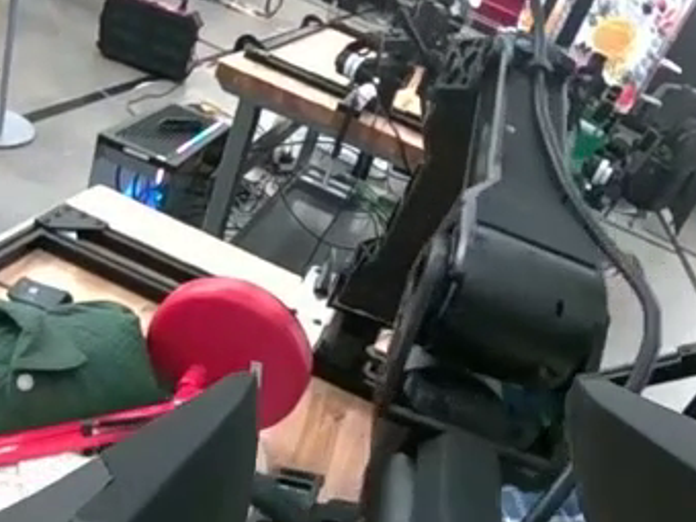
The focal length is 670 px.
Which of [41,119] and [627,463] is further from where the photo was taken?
[41,119]

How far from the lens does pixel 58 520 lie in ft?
0.198

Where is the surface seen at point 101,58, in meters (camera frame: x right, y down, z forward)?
(-1.411, -1.158, 3.866)

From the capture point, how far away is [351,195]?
9.098ft

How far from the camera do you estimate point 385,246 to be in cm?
62.6

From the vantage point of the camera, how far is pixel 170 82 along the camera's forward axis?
392.3 centimetres

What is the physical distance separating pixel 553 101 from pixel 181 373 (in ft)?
1.268

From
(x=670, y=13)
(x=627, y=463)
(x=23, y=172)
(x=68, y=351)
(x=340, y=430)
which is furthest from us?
(x=670, y=13)

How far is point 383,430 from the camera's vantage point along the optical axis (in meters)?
0.267

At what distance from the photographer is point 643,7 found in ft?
11.344

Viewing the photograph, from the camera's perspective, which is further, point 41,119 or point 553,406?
point 41,119

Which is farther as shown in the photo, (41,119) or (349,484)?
(41,119)

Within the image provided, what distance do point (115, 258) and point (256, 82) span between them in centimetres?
104.3

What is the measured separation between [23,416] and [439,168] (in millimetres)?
362

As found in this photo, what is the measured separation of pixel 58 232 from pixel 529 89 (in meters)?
0.593

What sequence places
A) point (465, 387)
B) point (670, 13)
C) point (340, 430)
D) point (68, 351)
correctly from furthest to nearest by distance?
point (670, 13) > point (340, 430) > point (68, 351) > point (465, 387)

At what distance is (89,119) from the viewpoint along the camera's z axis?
3.145 metres

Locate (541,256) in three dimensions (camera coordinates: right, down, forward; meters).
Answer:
(0.075, -0.001, 0.256)

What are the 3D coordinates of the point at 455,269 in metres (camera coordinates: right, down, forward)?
(0.040, 0.003, 0.246)

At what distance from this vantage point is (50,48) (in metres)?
3.729

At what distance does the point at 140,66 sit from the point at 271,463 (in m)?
3.717

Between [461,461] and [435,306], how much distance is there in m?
0.058

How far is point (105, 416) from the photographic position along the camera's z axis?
49.9cm
